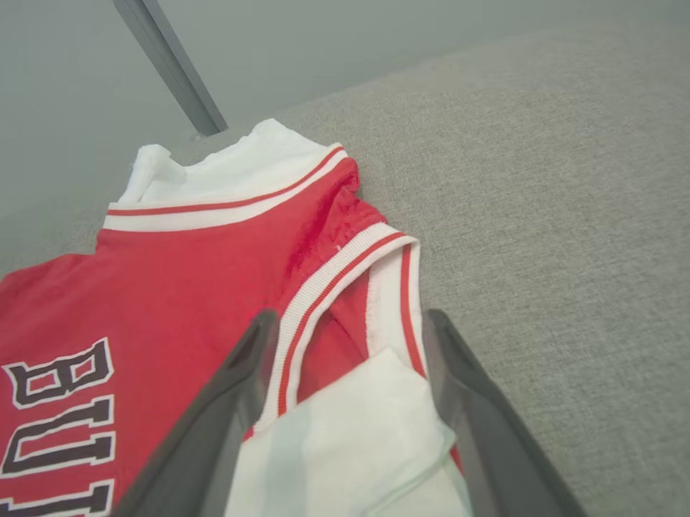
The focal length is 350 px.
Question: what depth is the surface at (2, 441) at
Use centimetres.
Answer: Approx. 14.7 cm.

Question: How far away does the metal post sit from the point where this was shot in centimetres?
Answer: Approx. 55.2 cm.

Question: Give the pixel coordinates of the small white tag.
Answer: Not in this picture.

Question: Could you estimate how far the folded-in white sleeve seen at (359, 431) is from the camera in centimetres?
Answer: Approx. 10.3 cm.

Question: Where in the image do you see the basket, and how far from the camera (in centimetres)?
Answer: Not in the image.

